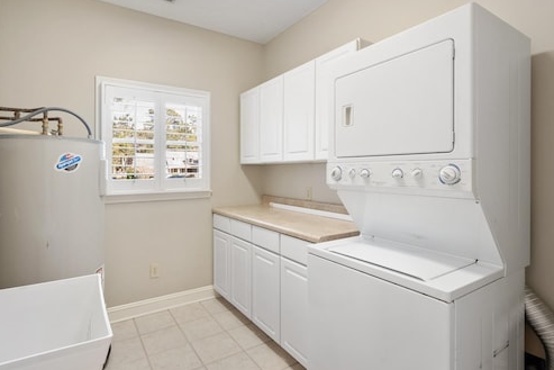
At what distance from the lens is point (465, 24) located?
1130 millimetres

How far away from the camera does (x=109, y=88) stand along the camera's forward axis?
2459 mm

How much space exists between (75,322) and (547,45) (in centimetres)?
239

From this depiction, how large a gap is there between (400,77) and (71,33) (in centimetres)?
256

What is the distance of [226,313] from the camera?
2.74m

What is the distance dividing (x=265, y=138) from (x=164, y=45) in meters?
1.32

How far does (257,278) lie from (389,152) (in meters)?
1.45

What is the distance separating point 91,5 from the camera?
7.91 ft

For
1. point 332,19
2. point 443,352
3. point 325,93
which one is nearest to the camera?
point 443,352

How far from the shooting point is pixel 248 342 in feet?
7.51

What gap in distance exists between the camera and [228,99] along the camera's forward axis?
3.18 m

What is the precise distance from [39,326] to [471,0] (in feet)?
8.58

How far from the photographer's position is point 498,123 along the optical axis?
1.25 metres

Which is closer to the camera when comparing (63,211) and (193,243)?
(63,211)

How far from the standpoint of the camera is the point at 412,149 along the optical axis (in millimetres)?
1289

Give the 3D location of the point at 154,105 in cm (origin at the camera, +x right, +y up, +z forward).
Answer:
(-114, 74, 268)

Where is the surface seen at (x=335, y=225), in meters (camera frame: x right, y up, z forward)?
(0.41, -0.29, 2.17)

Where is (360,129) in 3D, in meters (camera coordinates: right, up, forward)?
(0.40, 0.27, 1.50)

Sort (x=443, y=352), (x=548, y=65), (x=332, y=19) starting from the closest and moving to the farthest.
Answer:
(x=443, y=352), (x=548, y=65), (x=332, y=19)

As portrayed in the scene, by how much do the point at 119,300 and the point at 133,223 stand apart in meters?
0.69

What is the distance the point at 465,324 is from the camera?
3.57 feet

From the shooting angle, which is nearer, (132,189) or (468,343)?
(468,343)

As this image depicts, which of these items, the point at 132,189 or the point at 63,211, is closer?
the point at 63,211
